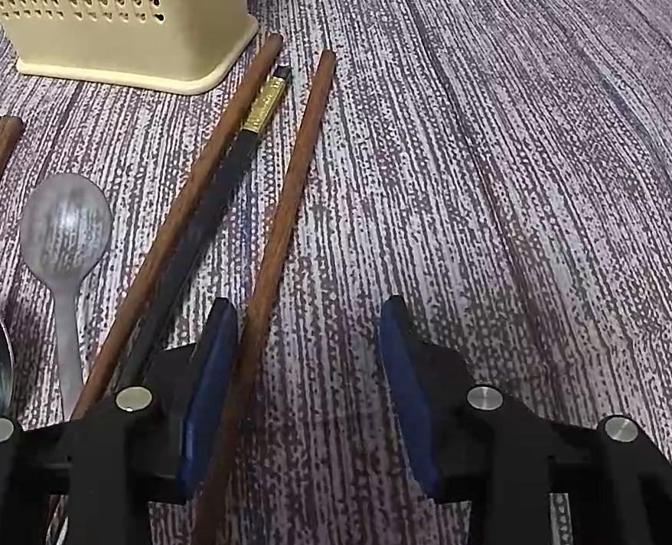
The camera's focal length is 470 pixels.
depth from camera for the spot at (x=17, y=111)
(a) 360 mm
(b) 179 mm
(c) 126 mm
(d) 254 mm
b

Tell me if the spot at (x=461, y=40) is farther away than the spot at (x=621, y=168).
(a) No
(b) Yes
b

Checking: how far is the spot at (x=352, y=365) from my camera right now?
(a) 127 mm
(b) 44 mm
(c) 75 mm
a

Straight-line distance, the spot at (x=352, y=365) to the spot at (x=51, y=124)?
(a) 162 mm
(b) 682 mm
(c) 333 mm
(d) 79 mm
a

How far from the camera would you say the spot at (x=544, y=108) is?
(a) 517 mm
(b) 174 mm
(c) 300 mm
b

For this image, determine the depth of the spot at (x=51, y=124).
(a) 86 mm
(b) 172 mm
b

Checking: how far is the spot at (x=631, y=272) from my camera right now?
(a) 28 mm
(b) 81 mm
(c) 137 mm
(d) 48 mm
c

